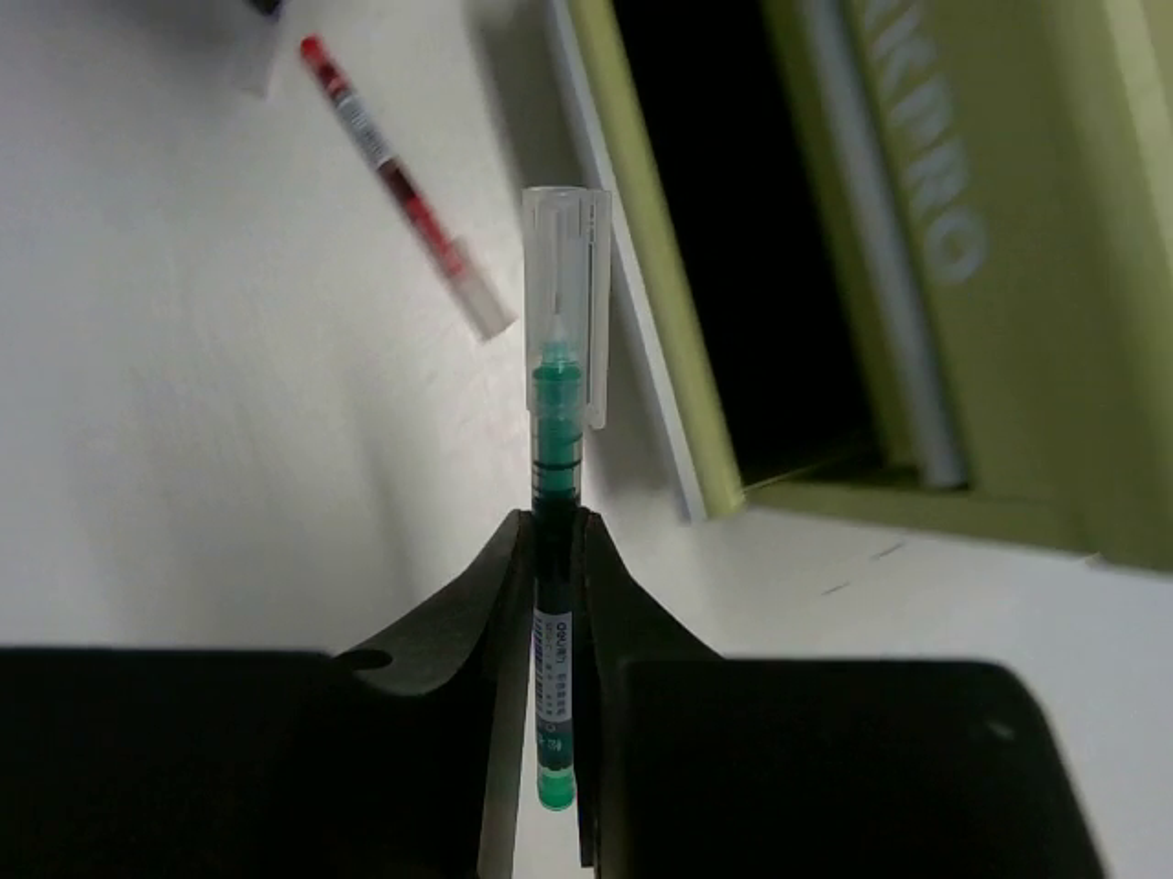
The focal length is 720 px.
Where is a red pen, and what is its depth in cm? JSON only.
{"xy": [473, 293], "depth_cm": 30.9}
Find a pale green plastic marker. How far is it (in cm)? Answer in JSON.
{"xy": [563, 220], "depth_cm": 12.7}
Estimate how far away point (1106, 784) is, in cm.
38.7
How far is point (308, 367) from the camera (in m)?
0.295
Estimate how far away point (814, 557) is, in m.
0.347
